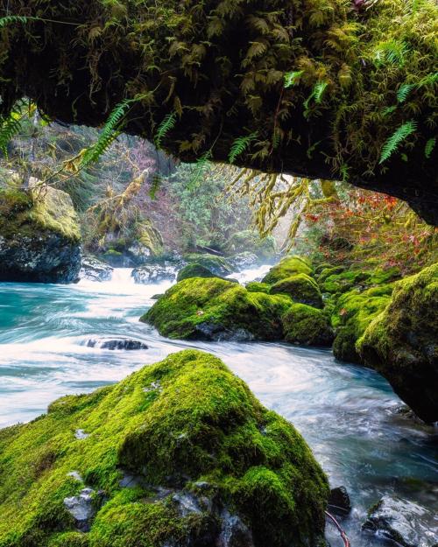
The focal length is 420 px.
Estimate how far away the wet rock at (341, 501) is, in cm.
344.9
